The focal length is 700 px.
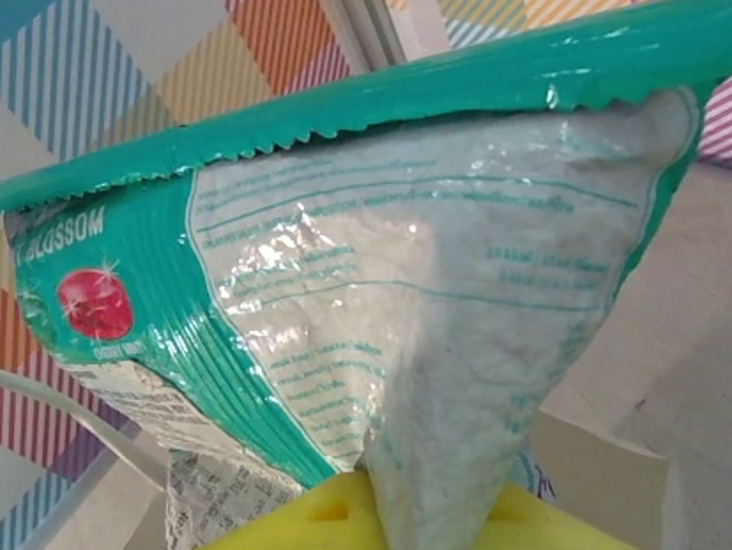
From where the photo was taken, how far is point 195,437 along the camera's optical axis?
0.369 feet

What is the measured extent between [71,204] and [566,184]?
7.3cm

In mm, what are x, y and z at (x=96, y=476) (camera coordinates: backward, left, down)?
(-559, 211, 158)

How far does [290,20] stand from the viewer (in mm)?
597

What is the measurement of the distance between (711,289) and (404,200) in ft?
1.457

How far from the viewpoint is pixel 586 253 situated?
6.3 cm

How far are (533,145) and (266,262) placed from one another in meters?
0.033

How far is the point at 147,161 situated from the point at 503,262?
0.151 ft

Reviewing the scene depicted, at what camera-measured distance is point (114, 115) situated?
50.7cm

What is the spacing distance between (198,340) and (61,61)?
1.453 ft

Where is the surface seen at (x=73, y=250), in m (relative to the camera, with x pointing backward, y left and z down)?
(-0.100, 0.041, -0.004)

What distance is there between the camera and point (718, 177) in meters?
0.498

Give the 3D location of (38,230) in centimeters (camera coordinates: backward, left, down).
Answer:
(-10.8, 5.0, -0.7)

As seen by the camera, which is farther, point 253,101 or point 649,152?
point 253,101

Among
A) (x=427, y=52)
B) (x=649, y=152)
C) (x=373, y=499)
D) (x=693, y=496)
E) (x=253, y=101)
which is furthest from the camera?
(x=427, y=52)

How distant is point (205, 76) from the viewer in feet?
1.816

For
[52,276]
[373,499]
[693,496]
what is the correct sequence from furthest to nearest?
[693,496], [52,276], [373,499]

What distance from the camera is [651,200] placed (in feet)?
0.211

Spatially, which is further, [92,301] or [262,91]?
[262,91]

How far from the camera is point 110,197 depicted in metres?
0.095

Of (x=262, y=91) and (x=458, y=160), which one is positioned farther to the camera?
(x=262, y=91)

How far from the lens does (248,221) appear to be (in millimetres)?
79
